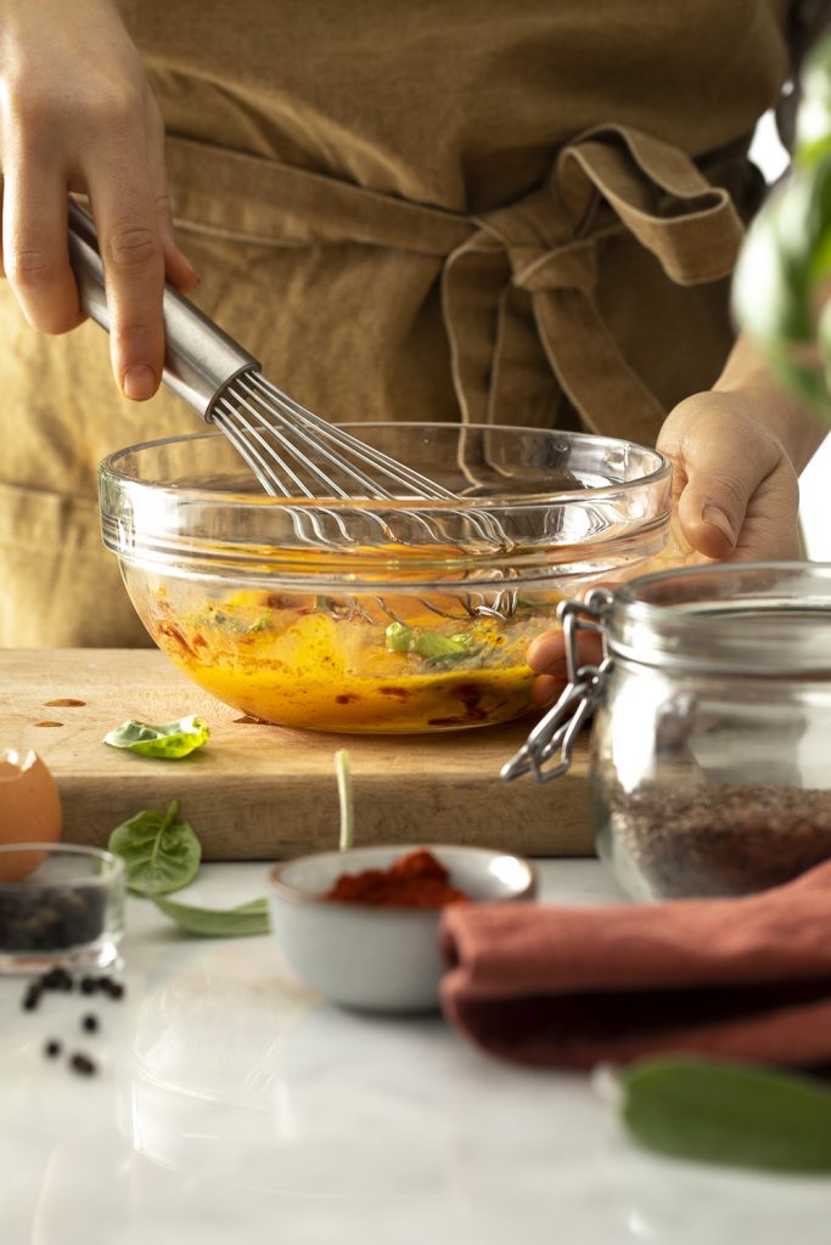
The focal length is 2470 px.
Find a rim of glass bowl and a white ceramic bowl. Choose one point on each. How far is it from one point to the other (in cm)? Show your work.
Rim of glass bowl: pixel (387, 565), depth ≈ 90.1 cm
White ceramic bowl: pixel (377, 935), depth ≈ 71.5 cm
Gap in the image plane ≈ 11.1 cm
Depth gap = 90.1 − 71.5 = 18.6 cm
Straight-line distance = √(gap in the image plane² + depth gap²) = √(11.1² + 18.6²) = 21.7 cm
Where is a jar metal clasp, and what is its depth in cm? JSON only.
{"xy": [572, 694], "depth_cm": 81.4}
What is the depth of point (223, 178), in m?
1.136
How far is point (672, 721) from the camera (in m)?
0.776
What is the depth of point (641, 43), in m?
1.139
